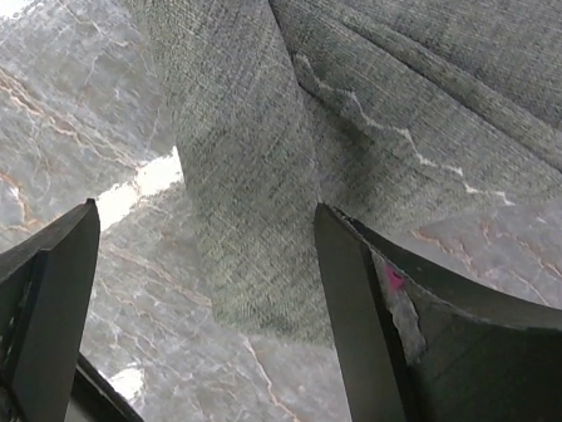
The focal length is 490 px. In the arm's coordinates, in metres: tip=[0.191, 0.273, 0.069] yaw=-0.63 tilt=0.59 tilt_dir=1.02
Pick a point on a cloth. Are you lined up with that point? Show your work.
Cloth: at (378, 23)
Going straight down, the gripper lands at: (210, 186)
Offset right in the image ≈ 0.060 m
Offset up in the image ≈ 0.055 m
Image right, in the arm's axes = (cos(yaw), sin(yaw)) = (cos(-0.63), sin(-0.63)) = (0.808, -0.589)
Image up, in the arm's axes = (-sin(yaw), cos(yaw)) = (0.589, 0.808)
Move = offset right * image right + offset up * image up = 0.060 * (0.808, -0.589) + 0.055 * (0.589, 0.808) = (0.081, 0.009) m
Target = tip + move = (0.191, 0.273) + (0.081, 0.009) = (0.272, 0.282) m
Distance to move = sqrt(0.081^2 + 0.009^2) = 0.081 m
Lined up (within 0.02 m)? 0.081 >= 0.02, so no
